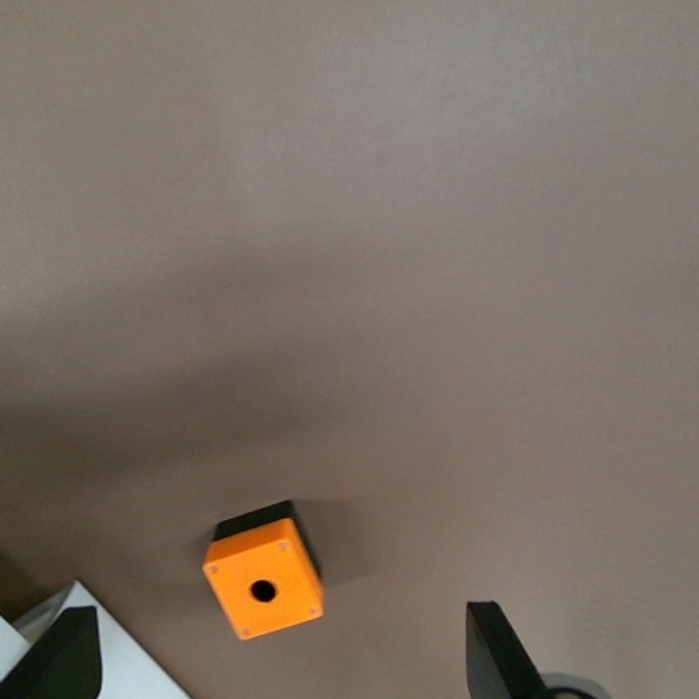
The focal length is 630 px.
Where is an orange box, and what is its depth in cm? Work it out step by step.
Location: (261, 572)
Endpoints: (240, 516), (283, 629)
Span in the image = √((283 − 240)² + (629 − 516)²) = 121 px
Actual span ≈ 9.8 cm
Depth = focal length × actual span ÷ span in the image = 630 × 9.8 ÷ 121 = 51.0 cm
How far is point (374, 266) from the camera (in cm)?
47.2
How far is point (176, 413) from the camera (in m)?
0.511
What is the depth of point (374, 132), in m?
0.441
